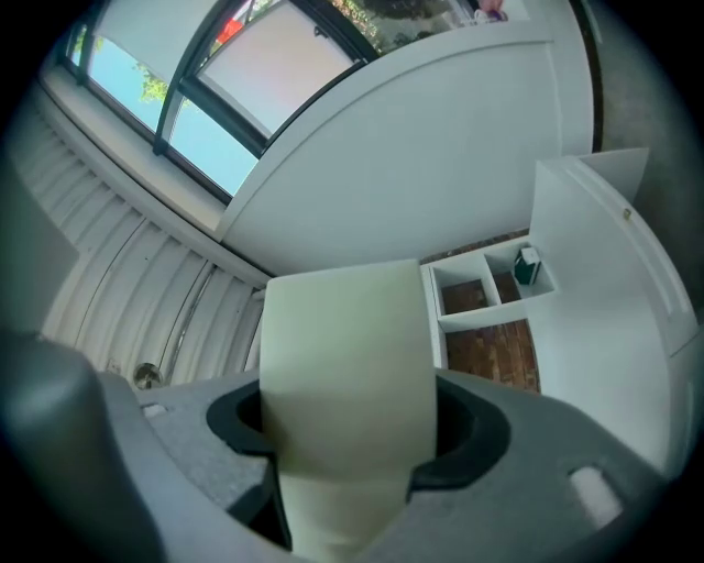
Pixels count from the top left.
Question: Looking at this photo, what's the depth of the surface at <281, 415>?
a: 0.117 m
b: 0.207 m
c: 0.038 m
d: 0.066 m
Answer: d: 0.066 m

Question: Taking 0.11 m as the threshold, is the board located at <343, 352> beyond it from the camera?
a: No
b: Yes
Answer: a: No

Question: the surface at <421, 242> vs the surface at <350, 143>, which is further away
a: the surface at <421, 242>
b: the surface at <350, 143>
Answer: a: the surface at <421, 242>

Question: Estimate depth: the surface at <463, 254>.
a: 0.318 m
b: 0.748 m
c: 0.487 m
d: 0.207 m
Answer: b: 0.748 m

